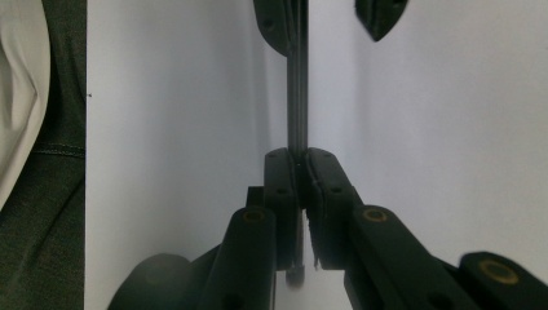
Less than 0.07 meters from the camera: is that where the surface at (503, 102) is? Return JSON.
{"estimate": false}
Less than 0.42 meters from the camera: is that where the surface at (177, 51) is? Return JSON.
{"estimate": true}
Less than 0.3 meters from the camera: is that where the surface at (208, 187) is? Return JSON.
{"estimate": true}
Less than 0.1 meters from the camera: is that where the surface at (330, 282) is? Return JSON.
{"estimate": false}
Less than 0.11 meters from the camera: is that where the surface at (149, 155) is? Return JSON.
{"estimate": false}
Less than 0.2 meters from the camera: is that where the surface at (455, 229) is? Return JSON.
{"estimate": true}
